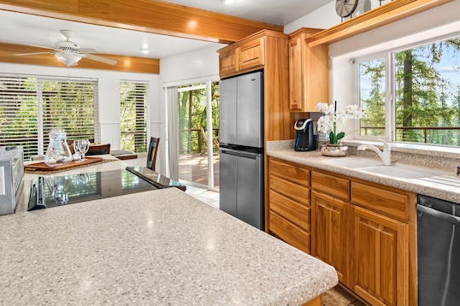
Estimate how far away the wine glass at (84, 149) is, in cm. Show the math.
Endpoints: (83, 139), (83, 159)
Real size ≈ 14.6 cm
Size in the image = 159 - 139 = 20 px
Focal length ≈ 290 px
Distance = focal length · real size / size in the image = 290 · 14.6 / 20 = 211.7 cm
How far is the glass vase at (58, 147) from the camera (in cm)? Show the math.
Endpoints: (55, 128), (55, 165)
Real size ≈ 24.9 cm
Size in the image = 165 - 128 = 37 px
Distance = focal length · real size / size in the image = 290 · 24.9 / 37 = 195.2 cm
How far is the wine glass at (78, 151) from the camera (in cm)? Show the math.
Endpoints: (79, 139), (79, 160)
Real size ≈ 15.0 cm
Size in the image = 160 - 139 = 21 px
Distance = focal length · real size / size in the image = 290 · 15.0 / 21 = 207.1 cm
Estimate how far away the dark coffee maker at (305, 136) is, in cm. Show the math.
Endpoints: (305, 118), (305, 151)
Real size ≈ 33.6 cm
Size in the image = 151 - 118 = 33 px
Distance = focal length · real size / size in the image = 290 · 33.6 / 33 = 295.3 cm
